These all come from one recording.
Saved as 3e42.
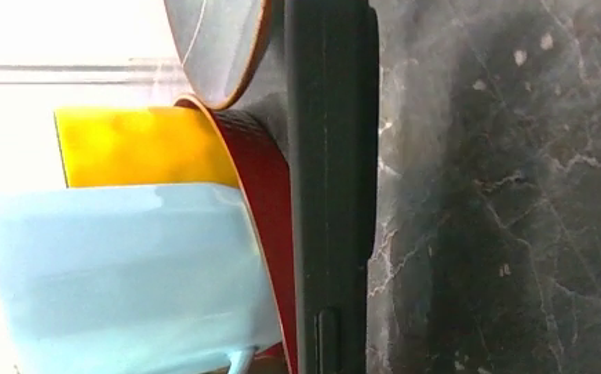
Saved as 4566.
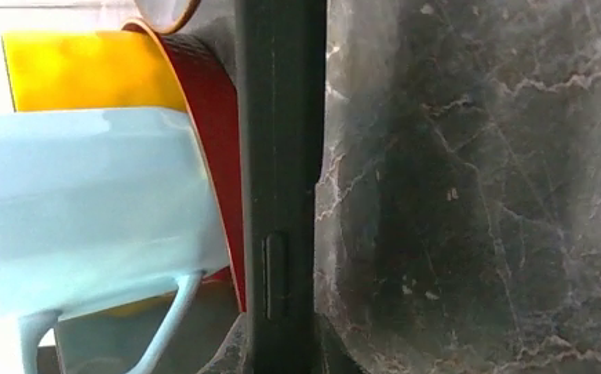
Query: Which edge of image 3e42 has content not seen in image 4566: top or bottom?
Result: top
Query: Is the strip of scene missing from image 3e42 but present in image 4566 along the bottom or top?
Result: bottom
